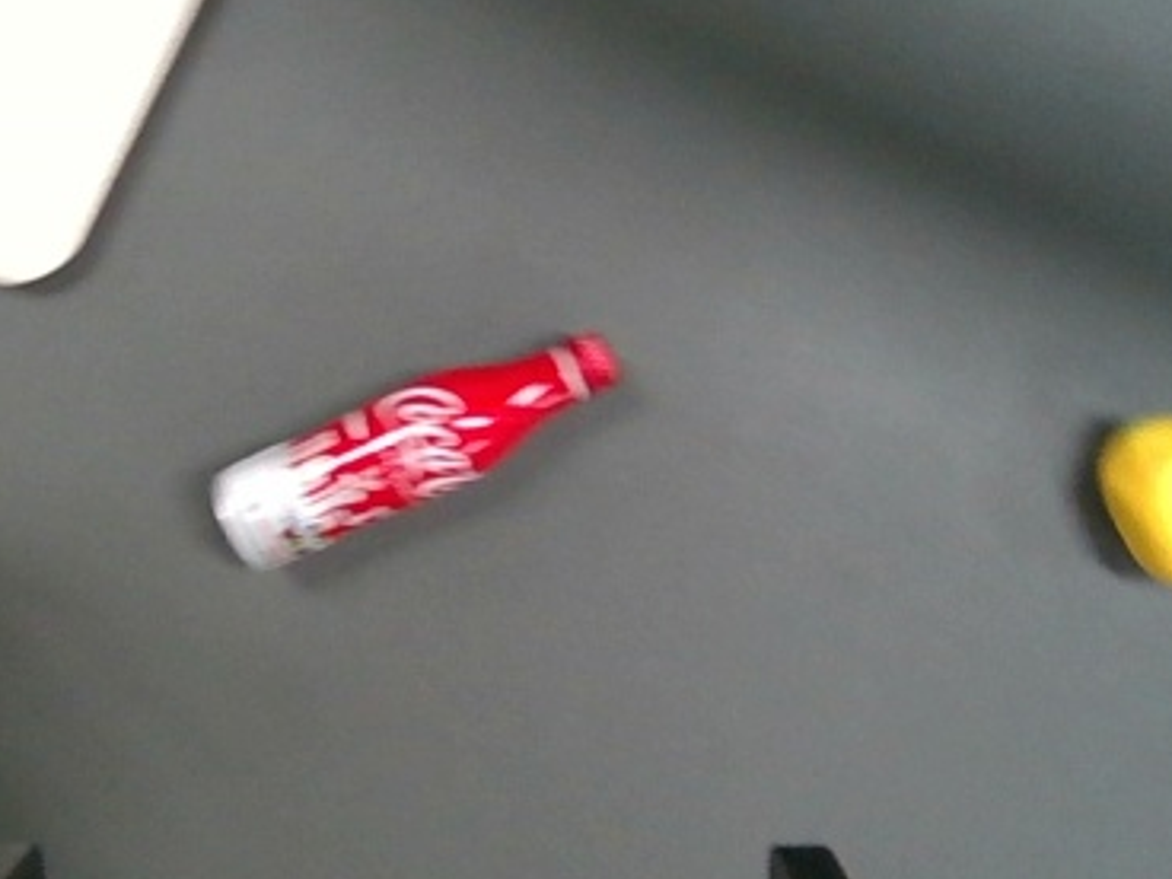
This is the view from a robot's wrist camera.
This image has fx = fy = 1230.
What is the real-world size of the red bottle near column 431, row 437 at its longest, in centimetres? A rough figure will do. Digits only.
19
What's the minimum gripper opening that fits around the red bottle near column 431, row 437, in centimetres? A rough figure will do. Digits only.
5
